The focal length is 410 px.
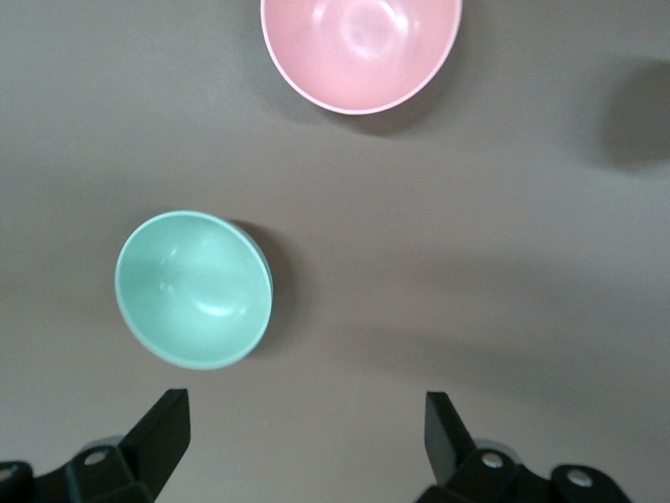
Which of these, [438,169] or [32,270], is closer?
[438,169]

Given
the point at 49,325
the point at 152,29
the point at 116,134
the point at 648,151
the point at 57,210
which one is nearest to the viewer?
the point at 648,151

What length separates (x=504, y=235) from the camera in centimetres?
34.5

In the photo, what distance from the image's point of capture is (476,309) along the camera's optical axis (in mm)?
362

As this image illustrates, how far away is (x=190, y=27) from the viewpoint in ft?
1.12

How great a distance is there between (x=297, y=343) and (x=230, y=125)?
0.21 m

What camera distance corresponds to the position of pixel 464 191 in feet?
1.12

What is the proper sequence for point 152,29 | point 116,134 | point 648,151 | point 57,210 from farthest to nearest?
point 57,210 > point 116,134 > point 152,29 > point 648,151

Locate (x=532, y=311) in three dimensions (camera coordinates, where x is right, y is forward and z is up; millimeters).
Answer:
(172, 357, -52)

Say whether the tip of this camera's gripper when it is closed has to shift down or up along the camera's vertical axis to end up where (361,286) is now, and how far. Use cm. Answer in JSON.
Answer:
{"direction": "up", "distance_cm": 2.9}

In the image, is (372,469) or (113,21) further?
(372,469)

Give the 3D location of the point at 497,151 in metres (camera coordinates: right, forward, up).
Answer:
(0.131, 0.331, 0.083)

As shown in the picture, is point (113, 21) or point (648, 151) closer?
point (648, 151)

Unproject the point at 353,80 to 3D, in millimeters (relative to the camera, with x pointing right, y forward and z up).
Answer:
(12, 319, 137)

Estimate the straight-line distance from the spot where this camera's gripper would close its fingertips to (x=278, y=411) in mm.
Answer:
273

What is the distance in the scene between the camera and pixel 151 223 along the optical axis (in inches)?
13.11

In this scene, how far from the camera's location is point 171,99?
0.36 metres

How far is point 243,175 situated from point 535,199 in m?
0.25

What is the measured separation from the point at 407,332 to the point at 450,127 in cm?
18.4

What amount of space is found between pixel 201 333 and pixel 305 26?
0.28 m

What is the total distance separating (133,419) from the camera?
0.44 m

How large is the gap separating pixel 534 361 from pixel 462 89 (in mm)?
246

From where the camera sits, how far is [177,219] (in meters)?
0.34

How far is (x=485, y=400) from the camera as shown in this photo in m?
0.38

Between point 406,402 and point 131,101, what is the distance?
1.245 ft

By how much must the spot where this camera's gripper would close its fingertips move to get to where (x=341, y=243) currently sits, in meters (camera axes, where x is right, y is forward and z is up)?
(0.015, 0.202, 0.068)

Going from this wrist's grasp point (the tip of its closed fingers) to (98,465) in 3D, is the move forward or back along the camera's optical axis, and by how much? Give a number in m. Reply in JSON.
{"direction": "back", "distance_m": 0.062}
